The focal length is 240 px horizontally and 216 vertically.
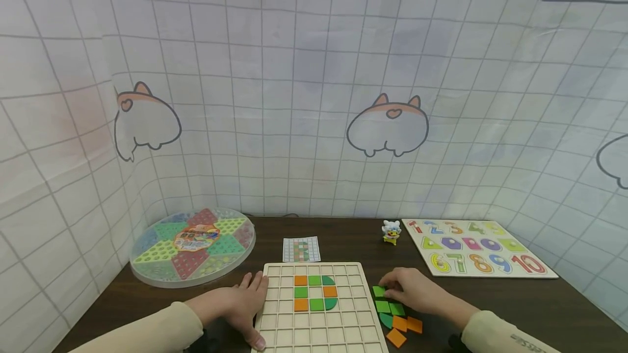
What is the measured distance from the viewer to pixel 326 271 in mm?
552

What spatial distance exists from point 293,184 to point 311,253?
0.726 feet

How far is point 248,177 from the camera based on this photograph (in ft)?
2.279

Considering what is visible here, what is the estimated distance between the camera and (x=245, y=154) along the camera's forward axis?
65.4 cm

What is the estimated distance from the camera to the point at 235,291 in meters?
0.398

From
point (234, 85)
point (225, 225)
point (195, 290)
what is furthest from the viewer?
point (225, 225)

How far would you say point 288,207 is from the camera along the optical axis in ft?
2.480

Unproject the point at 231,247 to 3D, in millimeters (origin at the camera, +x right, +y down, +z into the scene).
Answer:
(-205, 191, 598)

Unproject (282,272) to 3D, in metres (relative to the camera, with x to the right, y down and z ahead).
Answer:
(-0.071, 0.237, 0.543)

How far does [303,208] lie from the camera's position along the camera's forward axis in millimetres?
761

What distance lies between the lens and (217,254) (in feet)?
1.872

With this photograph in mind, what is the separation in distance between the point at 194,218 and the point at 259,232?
7.66 inches

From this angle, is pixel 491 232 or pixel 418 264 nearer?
pixel 418 264

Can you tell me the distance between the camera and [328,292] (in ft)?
1.642

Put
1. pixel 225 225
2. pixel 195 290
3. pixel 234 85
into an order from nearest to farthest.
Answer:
pixel 195 290 < pixel 234 85 < pixel 225 225

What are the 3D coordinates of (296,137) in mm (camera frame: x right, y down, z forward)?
(-47, -113, 634)

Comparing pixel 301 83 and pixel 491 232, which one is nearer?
pixel 301 83

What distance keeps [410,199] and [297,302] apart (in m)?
0.462

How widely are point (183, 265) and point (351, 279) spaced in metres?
0.375

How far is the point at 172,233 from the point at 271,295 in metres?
0.337

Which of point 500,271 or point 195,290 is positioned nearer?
point 195,290

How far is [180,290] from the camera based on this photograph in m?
0.505

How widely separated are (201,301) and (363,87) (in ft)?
1.828
